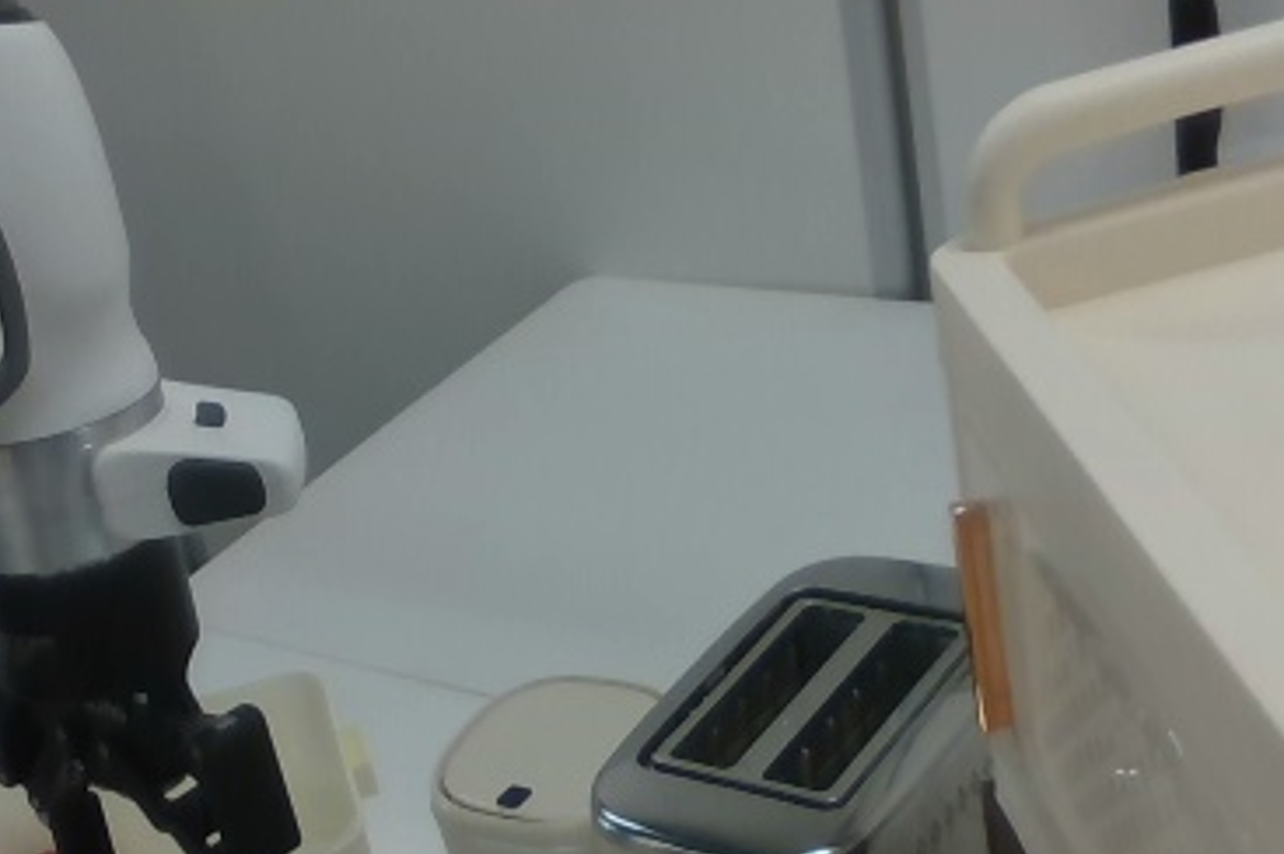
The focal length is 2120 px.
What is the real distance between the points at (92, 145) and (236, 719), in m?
0.200
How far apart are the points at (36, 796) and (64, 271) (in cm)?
24.0
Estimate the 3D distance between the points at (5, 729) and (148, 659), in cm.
10.9
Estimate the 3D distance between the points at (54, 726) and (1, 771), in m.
0.071
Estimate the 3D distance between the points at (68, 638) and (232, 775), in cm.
7.4
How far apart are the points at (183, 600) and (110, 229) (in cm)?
13.7
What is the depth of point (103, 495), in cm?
70.7
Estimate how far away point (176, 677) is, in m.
0.760
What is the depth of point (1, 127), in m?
0.652
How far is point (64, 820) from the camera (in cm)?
84.0
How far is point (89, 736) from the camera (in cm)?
78.8
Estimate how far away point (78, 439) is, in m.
0.698
